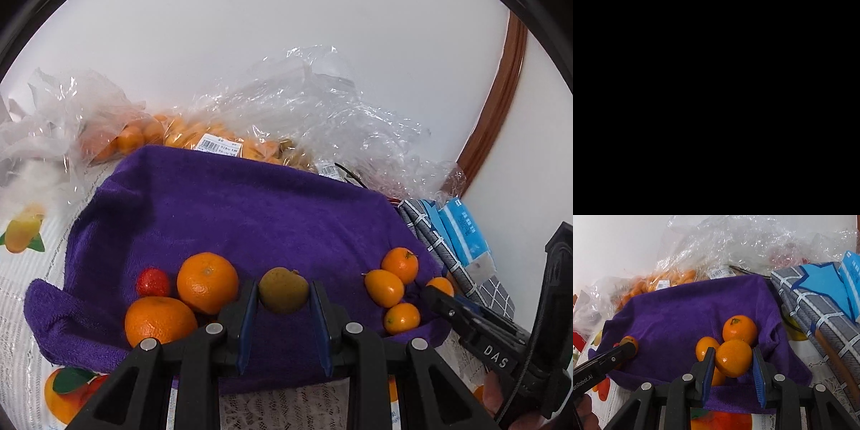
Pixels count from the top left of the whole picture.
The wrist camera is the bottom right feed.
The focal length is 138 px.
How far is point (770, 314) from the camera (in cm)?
16.6
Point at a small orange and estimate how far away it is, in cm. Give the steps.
Pixel: (733, 357)
Edge pixels: (733, 339), (733, 378)
Size in pixels = 378 - 339 = 39 px
True size ≈ 3.1 cm
Distance from the camera = focal length · true size / size in pixels = 138 · 3.1 / 39 = 11.0 cm
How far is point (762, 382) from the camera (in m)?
0.075
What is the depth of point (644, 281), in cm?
37.1
